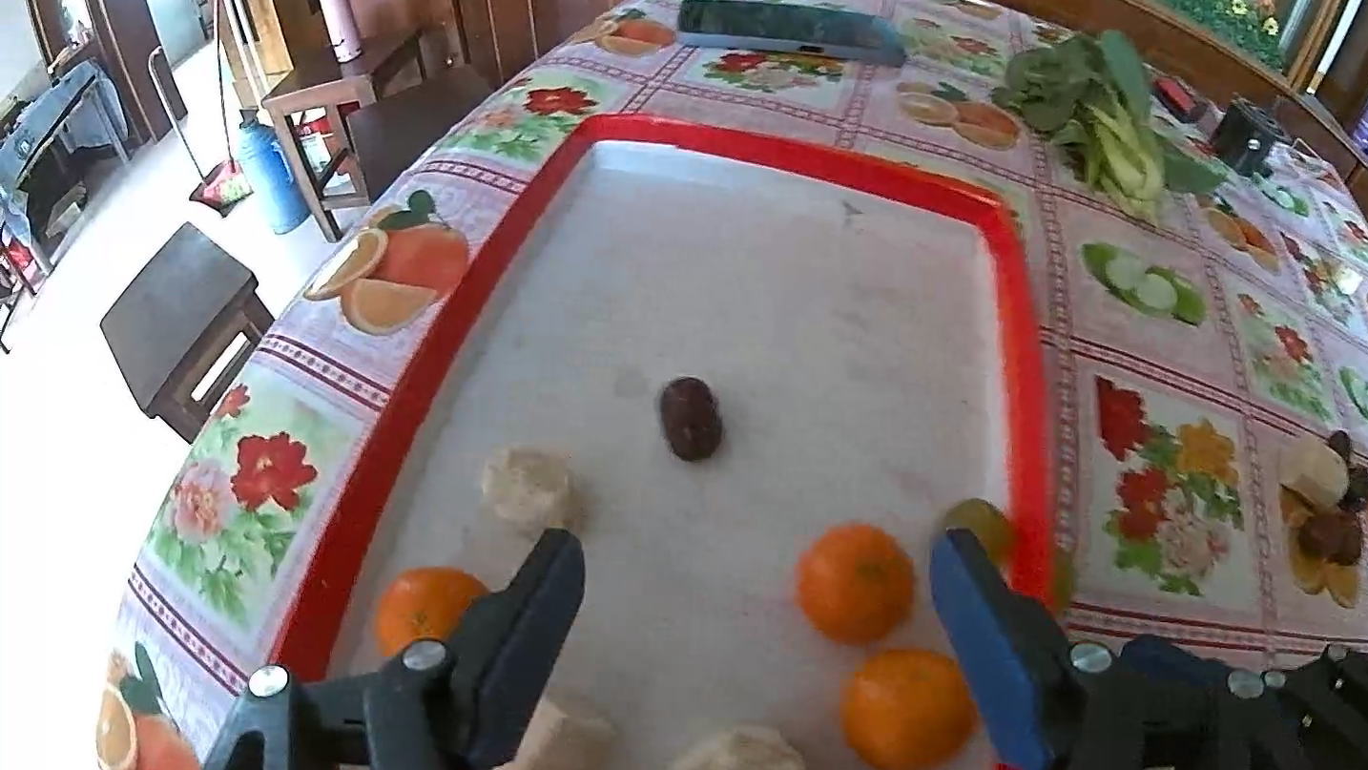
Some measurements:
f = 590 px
Operator: In the camera view, which way is the red-rimmed white tray near (1012, 260) from the dark date: left or right?
Robot: right
Operator: Looking at this image, is the phone placed to the right or the left of the red-rimmed white tray near (1012, 260)?
Robot: left
Operator: Judging by depth from the camera, is the phone farther or closer than the red-rimmed white tray near (1012, 260)?
Robot: farther
Operator: To bring the dark date over to the red-rimmed white tray near (1012, 260), does the robot need to move it down or up in the image?
Robot: up
Operator: For the dark date to reach the phone, which depth direction relative to the camera is needed: farther or closer?
Robot: farther
Operator: From the phone, which vertical direction in the image leads to the dark date? Say up or down.
Robot: down
Operator: Is the 0.31 inches finger gap too small to fit the dark date?
Robot: yes
